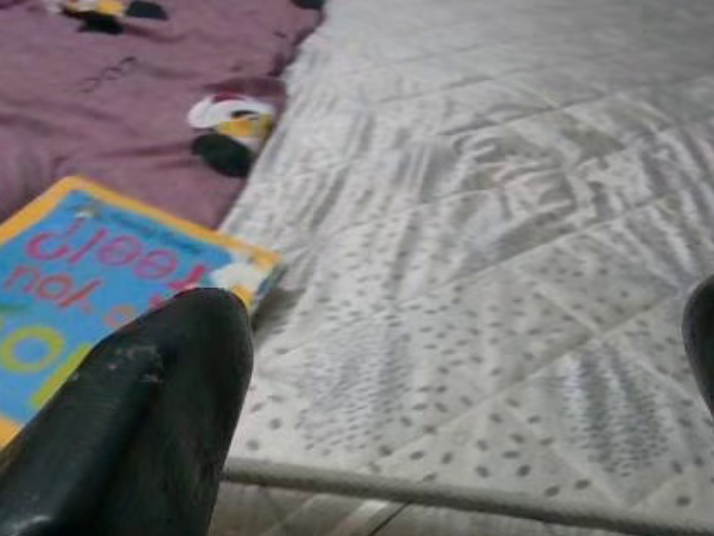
### Tell me the distance between the surface at (161,381) and the book seen at (40,298). Use a full sentence.
The distance of the surface at (161,381) from the book seen at (40,298) is about 39.0cm.

### depth from camera for the book seen at (40,298)
Use a full sentence.
Looking through the camera, the book seen at (40,298) is about 42.5cm away.

### Which is the more faraway one, the surface at (618,137) or the surface at (262,418)? Use a full sentence.
Checking the surface at (618,137) against the surface at (262,418), the farther from the camera turns out to be the surface at (618,137).

### Which is closer to the camera if you compare the surface at (52,403) and the surface at (507,391)? Use a full sentence.
Of the surface at (52,403) and the surface at (507,391), the shallower in depth is the surface at (52,403).

### Of the two, the surface at (552,59) and the surface at (161,381), which is closest to the camera? Use a full sentence.
Comparing the surface at (552,59) and the surface at (161,381), the smaller distance from the camera belongs to the surface at (161,381).

